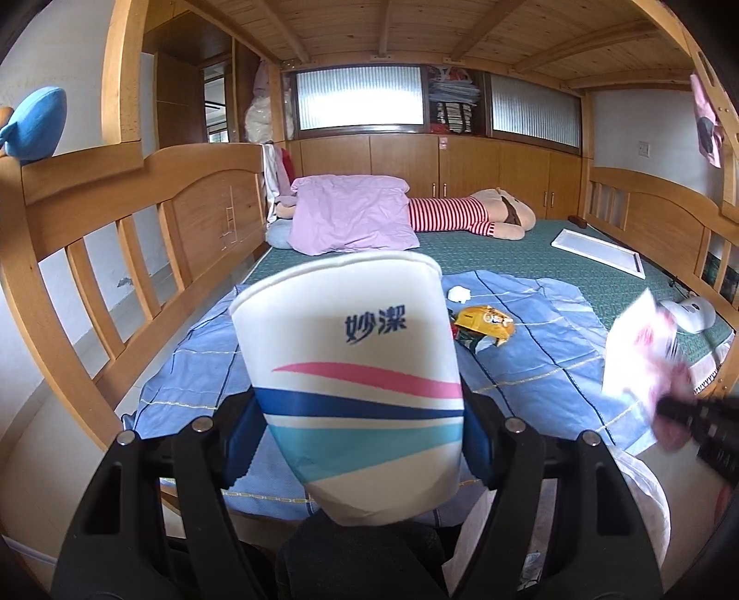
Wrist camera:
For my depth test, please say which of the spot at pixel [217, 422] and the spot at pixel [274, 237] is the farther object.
the spot at pixel [274, 237]

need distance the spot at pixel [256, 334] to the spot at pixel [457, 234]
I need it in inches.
49.5 in

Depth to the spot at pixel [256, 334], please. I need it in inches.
3.4 in

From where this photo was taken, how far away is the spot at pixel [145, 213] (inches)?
19.7 in

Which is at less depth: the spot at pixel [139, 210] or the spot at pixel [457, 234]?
the spot at pixel [139, 210]

